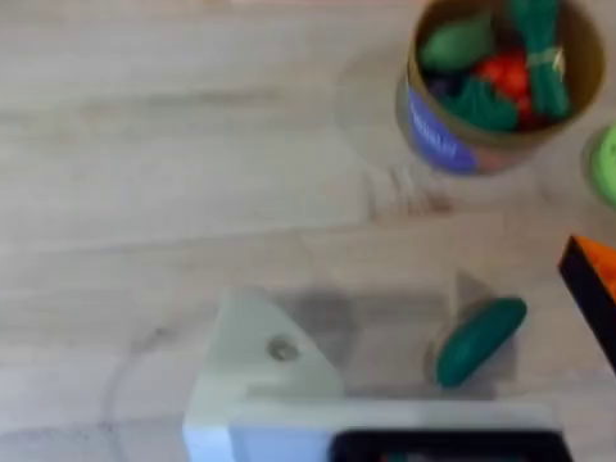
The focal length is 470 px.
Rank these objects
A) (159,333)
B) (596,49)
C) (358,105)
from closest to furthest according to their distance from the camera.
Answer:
(596,49) → (159,333) → (358,105)

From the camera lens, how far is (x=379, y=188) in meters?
0.400

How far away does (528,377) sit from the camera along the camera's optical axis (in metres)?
0.358

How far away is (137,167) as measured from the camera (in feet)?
1.360

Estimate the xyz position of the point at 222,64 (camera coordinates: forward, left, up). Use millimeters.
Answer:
(437, 77, 152)

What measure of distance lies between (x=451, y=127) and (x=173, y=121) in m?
0.243

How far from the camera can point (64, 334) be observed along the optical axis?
38.4 centimetres

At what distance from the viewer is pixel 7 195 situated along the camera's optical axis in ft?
1.356

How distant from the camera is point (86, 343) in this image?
381 millimetres

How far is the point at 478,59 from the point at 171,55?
0.892ft

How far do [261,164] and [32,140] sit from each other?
0.199 meters

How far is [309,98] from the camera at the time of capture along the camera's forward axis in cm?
42.5

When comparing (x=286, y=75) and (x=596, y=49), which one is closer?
(x=596, y=49)

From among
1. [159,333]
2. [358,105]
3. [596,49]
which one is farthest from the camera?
[358,105]

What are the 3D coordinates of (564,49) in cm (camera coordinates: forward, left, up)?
(35.1, -19.9, 14.1)

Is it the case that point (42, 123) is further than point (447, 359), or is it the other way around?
point (42, 123)

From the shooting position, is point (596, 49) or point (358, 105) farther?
point (358, 105)

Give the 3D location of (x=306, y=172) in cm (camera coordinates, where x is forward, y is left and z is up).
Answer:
(40.7, 0.1, 5.1)

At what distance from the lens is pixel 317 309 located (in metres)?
0.379

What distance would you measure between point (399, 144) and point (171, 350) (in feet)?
0.843

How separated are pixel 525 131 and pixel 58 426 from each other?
16.85 inches

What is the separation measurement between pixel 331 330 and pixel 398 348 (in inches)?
2.18

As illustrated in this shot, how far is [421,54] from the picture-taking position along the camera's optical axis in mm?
338
